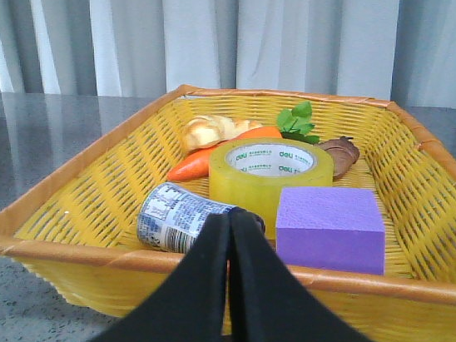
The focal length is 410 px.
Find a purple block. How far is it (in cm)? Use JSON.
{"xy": [330, 215], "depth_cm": 25.0}
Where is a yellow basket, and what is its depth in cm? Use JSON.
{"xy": [74, 195], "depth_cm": 29.2}
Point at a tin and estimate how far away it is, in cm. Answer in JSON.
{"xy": [178, 217], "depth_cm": 28.7}
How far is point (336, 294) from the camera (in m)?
0.195
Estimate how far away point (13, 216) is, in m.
0.242
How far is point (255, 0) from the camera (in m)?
0.686
